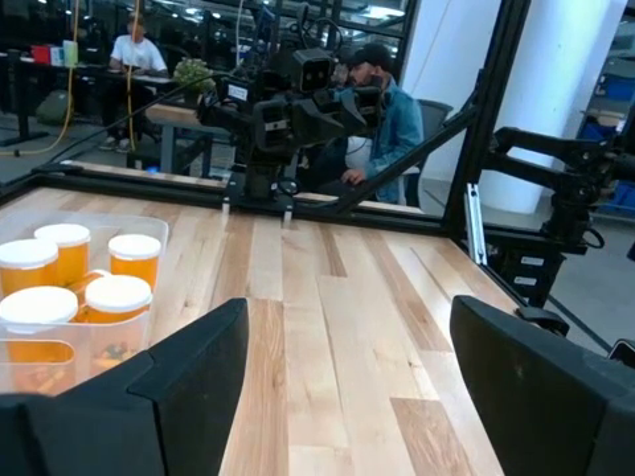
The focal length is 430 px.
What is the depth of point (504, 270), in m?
0.811
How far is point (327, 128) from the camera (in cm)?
54.5
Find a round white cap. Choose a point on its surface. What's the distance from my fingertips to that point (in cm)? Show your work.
Where the fingertips would meet: pixel (355, 317), depth ≈ 11.0 cm
Round white cap: pixel (131, 246), depth ≈ 34.4 cm
Ahead = object depth − fingertip depth = 34.4 − 11.0 = 23.4 cm
Right of the fingertips ≈ -15.8 cm
Down from the fingertips ≈ -1.6 cm
Straight-line distance = √(ahead² + right² + down²) = √(23.4² + (-15.8)² + (-1.6)²) = 28.3 cm
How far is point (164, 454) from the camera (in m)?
0.063
